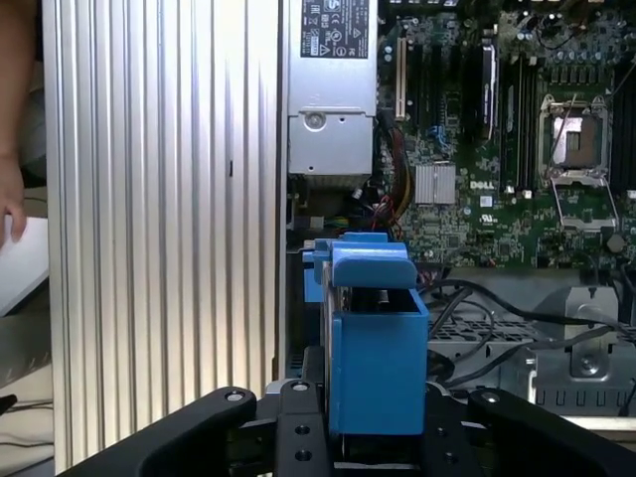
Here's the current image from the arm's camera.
The distance between the camera and the blue carrier at (372, 349) comes out to 4 inches.
Of the two, the surface at (331, 37) and the surface at (162, 99), the one nearest the camera is the surface at (331, 37).
Ranking the surface at (252, 178) and the surface at (605, 378) by depth, the farther comes out as the surface at (252, 178).
The range from the camera to the surface at (516, 236) is 17 inches.
Seen from the camera, the surface at (86, 352) lies at a depth of 18 inches.
The photo places the surface at (113, 77) at a depth of 18 inches.
